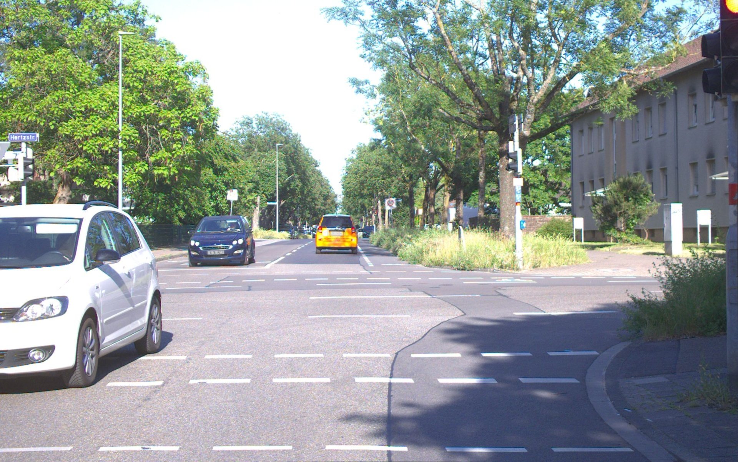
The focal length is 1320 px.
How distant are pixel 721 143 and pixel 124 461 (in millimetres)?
45940

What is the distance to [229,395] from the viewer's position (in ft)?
34.6

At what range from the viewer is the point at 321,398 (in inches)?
411

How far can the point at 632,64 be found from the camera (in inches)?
1417

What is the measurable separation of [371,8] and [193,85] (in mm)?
15144

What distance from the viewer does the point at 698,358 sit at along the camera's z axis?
1255 cm

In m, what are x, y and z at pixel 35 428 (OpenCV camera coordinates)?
(-2.31, 1.40, 9.18)

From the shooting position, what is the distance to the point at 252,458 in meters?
7.98

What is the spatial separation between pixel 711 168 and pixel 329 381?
43131mm

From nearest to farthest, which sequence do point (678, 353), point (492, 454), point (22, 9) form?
point (492, 454), point (678, 353), point (22, 9)

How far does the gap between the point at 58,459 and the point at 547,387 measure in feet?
15.5

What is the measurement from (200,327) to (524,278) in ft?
41.5

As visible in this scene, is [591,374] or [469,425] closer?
[469,425]

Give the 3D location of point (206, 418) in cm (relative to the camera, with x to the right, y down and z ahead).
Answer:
(-115, 138, 952)

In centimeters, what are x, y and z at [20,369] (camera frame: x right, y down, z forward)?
(-283, 116, 1077)

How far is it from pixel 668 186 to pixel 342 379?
48.1 m

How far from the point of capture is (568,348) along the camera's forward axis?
1405 cm

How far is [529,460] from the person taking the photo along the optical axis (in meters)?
8.01

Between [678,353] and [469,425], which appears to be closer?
[469,425]

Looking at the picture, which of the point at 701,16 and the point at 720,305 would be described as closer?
the point at 720,305

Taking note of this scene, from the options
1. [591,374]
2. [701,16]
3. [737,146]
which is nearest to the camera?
[591,374]

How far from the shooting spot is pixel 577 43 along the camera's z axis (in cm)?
3540

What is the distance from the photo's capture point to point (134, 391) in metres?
11.0
